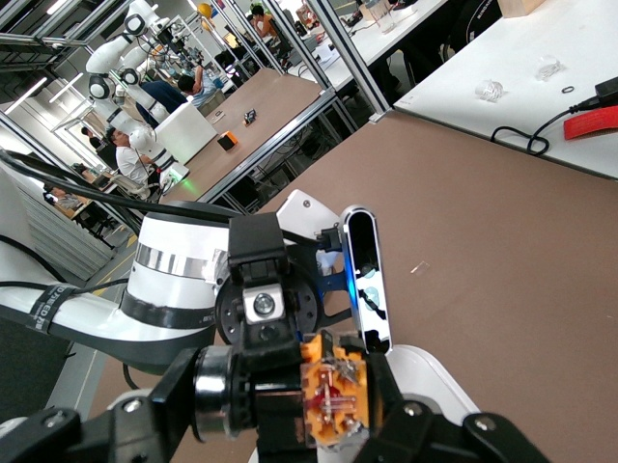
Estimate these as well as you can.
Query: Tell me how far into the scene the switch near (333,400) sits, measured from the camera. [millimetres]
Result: ~131 millimetres
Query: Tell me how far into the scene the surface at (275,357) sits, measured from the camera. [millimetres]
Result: ~135 millimetres
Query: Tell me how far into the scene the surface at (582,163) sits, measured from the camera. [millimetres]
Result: ~580 millimetres
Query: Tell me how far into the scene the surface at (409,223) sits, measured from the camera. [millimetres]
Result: ~731 millimetres
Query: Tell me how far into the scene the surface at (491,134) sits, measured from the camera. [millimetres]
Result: ~765 millimetres
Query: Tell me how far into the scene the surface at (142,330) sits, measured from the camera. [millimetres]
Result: ~334 millimetres
